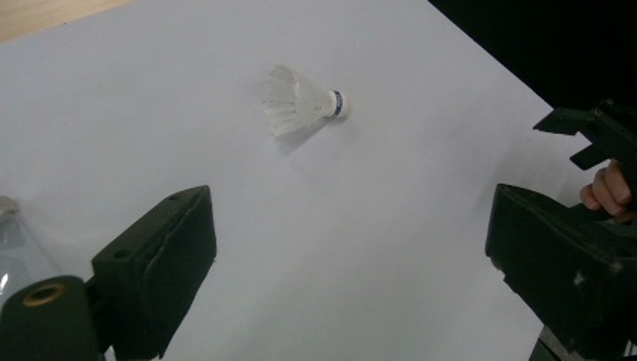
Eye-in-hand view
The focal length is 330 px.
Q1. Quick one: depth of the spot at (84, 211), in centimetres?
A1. 23.7 centimetres

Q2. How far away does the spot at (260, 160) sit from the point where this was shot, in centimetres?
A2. 29.1 centimetres

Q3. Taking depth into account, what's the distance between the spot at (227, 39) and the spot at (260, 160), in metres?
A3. 0.140 metres

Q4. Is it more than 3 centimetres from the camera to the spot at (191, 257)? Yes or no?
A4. Yes

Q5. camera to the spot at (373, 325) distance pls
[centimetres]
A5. 26.0 centimetres

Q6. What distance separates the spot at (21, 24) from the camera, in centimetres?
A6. 30.1 centimetres

